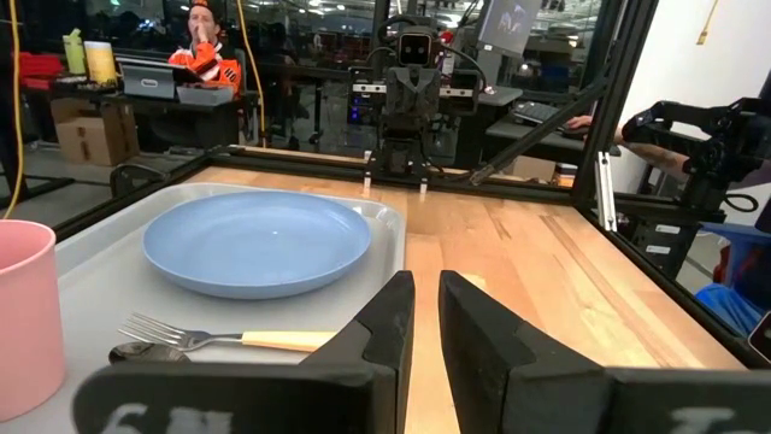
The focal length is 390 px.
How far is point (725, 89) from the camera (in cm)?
199.2
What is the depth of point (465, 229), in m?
0.617
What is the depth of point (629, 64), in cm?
66.5
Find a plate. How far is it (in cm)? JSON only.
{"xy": [255, 245], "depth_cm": 48.7}
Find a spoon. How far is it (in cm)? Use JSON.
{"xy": [135, 351], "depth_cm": 29.6}
